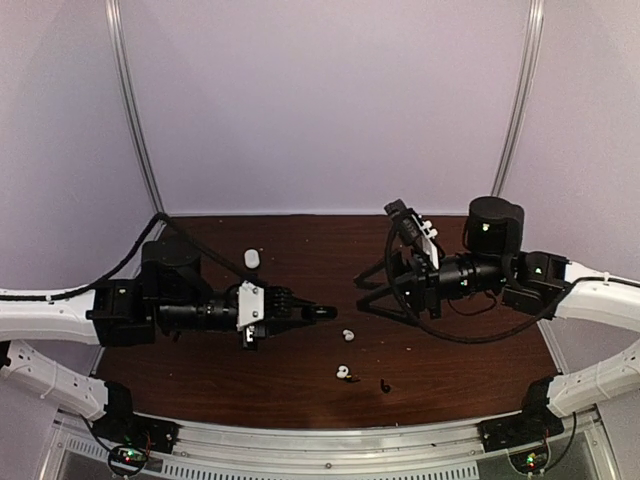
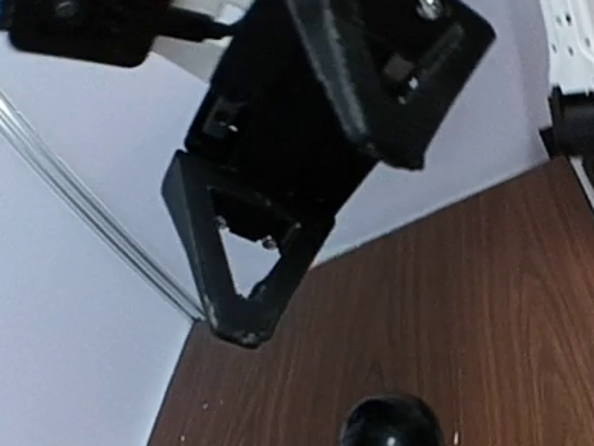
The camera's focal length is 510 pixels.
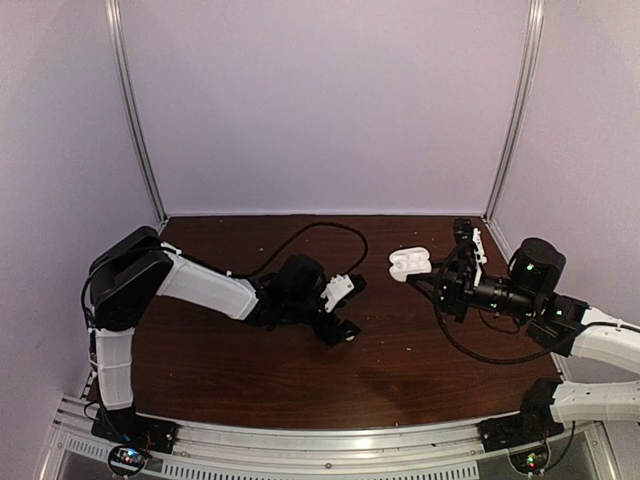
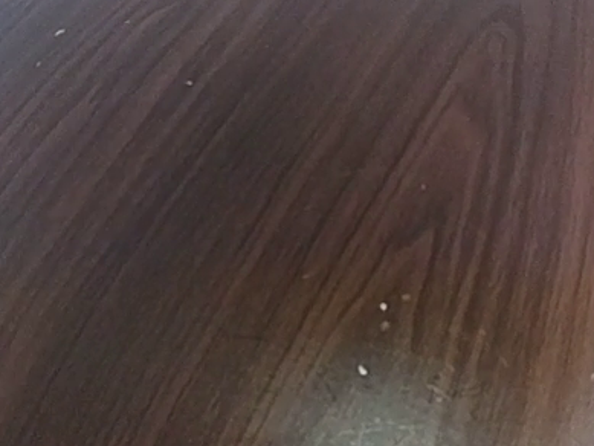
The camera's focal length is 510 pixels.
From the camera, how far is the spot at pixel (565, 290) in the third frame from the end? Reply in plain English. Estimated at 44 centimeters.
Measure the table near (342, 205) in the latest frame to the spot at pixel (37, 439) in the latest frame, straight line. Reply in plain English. Just about 14 centimeters.
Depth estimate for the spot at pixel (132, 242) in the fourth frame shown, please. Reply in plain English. 19 centimeters.
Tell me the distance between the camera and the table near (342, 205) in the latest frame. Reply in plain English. Somewhere near 18 centimeters.
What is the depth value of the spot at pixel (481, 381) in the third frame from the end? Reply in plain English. The spot at pixel (481, 381) in the third frame from the end sits about 43 centimeters away.
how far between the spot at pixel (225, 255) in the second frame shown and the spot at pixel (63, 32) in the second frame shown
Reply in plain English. It's about 9 centimeters.
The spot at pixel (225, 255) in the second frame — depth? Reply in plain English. Looks like 16 centimeters.
